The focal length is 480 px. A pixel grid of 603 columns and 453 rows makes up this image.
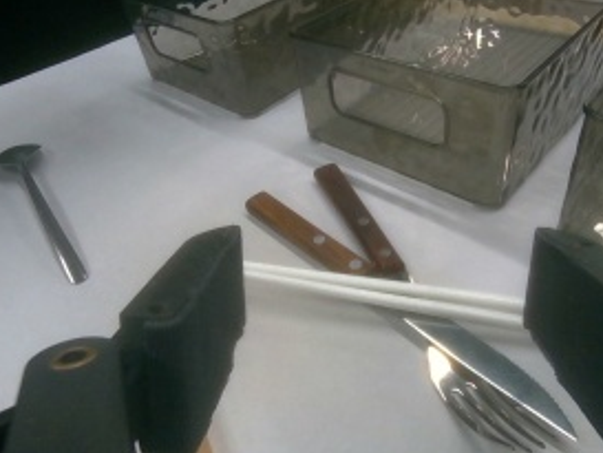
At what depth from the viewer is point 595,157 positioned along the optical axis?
19.9 cm

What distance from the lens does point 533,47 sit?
406 mm

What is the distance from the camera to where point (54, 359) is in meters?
0.07

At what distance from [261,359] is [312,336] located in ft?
0.08

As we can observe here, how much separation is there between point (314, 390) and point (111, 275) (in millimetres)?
139

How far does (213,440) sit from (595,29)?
29.5 cm

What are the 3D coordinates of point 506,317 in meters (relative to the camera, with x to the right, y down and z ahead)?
(0.093, 0.041, 0.210)

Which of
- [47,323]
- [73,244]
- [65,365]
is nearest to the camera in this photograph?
[65,365]

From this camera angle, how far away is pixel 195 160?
351 millimetres

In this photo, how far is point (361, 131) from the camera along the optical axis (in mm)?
304

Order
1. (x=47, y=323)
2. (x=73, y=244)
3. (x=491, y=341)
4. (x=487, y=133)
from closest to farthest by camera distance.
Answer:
(x=491, y=341)
(x=487, y=133)
(x=47, y=323)
(x=73, y=244)

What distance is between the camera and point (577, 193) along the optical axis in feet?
0.71

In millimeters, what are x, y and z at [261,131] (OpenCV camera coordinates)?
(-29, -72, 367)

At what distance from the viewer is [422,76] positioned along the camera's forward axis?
241mm

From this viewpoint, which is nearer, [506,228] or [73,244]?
[506,228]

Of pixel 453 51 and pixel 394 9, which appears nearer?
pixel 394 9

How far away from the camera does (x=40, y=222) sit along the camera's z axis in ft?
1.04

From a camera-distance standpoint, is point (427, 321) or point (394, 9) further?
point (394, 9)

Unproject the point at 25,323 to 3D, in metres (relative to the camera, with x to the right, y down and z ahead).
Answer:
(-0.142, 0.050, 0.260)

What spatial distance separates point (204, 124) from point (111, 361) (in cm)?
34.1

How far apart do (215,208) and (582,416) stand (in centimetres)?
22.3

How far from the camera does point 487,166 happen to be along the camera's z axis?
24.9 centimetres

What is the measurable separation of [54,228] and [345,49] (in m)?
0.21
